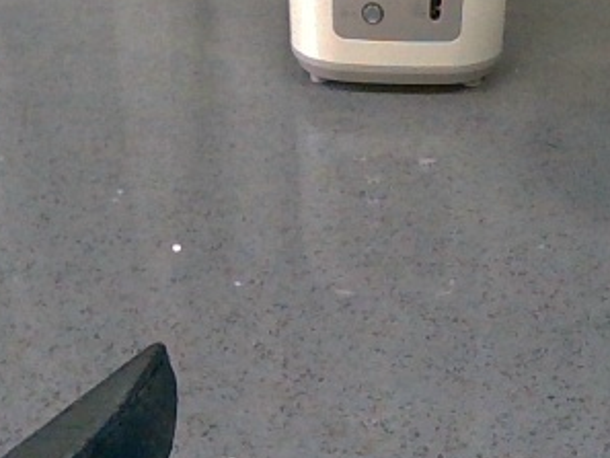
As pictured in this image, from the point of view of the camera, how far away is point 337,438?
1.059 ft

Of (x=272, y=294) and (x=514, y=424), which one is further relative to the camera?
(x=272, y=294)

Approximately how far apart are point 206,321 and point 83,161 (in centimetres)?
17.3

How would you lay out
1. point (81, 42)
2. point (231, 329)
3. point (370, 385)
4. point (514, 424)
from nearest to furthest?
point (514, 424), point (370, 385), point (231, 329), point (81, 42)

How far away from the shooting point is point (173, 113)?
0.559m

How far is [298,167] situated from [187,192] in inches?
2.62

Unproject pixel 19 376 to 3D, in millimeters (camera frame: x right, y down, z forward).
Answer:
(-117, 61, 364)

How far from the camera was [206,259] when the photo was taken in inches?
16.70

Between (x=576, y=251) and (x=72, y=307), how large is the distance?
24.7cm

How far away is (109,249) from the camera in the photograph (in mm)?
435

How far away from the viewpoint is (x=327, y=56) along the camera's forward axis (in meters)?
0.556

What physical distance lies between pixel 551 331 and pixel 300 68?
0.320 metres

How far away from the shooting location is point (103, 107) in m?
0.572

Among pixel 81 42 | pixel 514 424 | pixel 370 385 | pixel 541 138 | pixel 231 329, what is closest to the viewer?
pixel 514 424

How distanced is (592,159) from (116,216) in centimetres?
28.1

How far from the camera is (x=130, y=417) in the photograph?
0.295 ft

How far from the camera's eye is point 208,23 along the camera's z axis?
692 mm

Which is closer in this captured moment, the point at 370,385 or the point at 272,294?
the point at 370,385

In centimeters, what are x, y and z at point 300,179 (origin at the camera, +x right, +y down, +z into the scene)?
(-0.1, -2.9, 48.3)

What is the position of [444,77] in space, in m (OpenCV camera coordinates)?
(0.096, -0.104, 0.554)

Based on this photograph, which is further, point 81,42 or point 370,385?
point 81,42

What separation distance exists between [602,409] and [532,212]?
147 mm

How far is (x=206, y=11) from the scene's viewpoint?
0.719 metres
